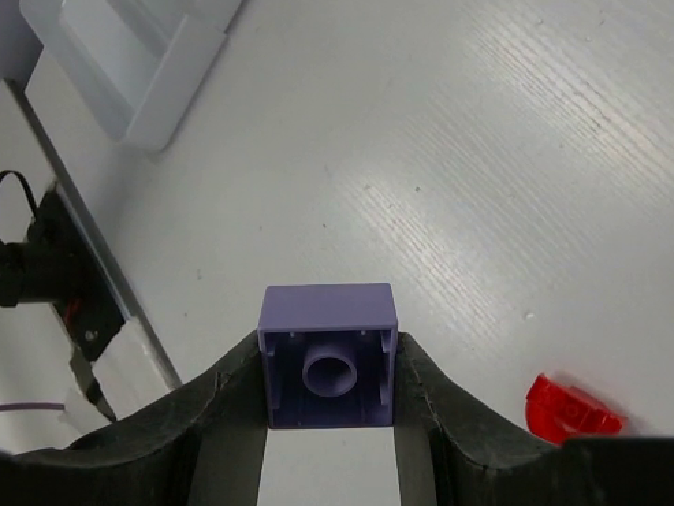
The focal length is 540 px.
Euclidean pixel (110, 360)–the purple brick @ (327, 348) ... 484 mm
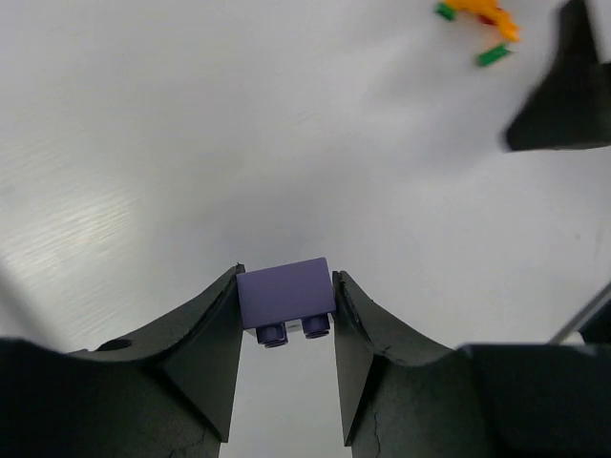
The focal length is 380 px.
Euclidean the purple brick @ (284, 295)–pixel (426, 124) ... 334 mm
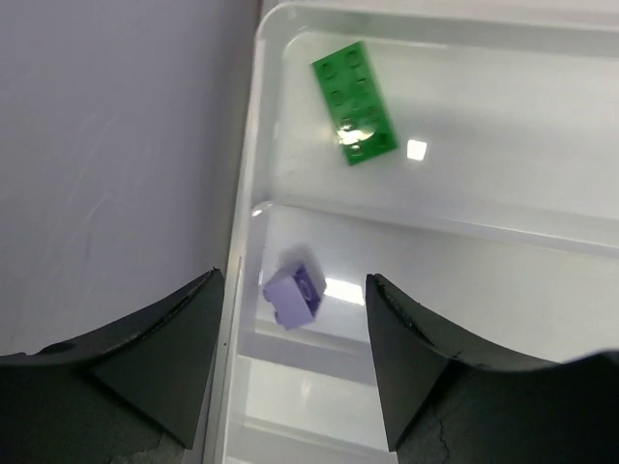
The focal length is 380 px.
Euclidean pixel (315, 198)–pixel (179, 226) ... 85 mm
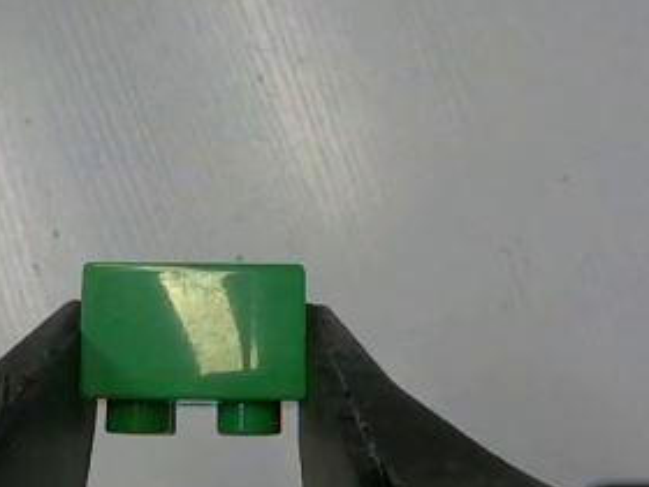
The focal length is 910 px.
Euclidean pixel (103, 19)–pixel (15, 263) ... 114 mm
